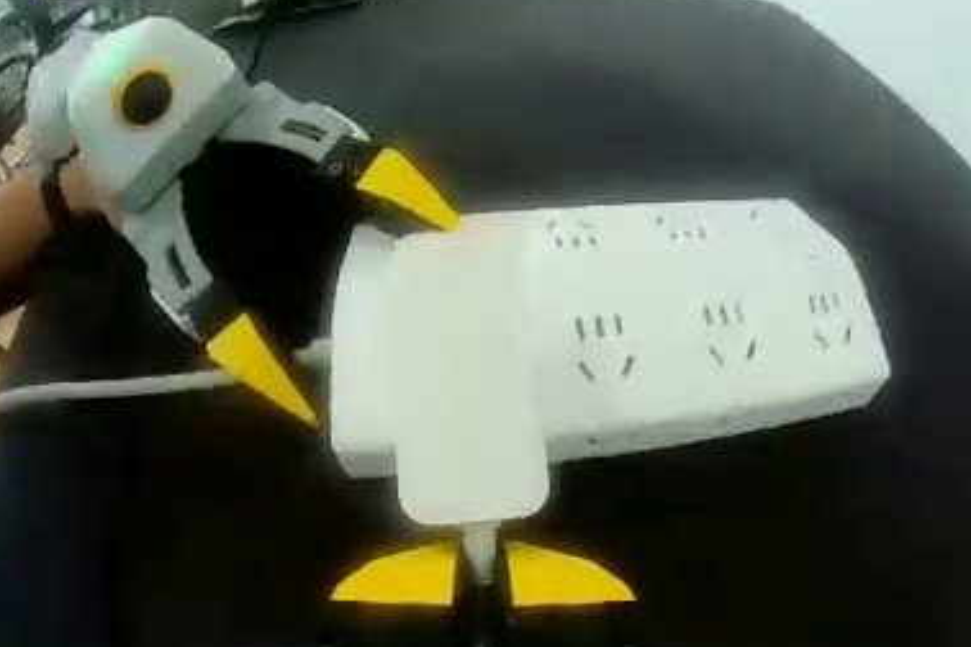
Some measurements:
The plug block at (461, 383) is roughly 3 centimetres across.
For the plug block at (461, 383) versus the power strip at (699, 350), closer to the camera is the plug block.
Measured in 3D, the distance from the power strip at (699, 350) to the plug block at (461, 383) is 9 centimetres.
